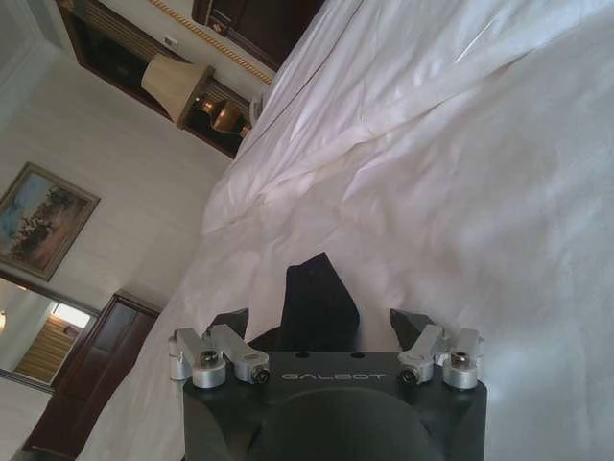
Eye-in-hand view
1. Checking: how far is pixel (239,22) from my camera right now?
1.82 metres.
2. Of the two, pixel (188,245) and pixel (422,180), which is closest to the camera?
Pixel (422,180).
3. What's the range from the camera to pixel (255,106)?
2.18 metres.
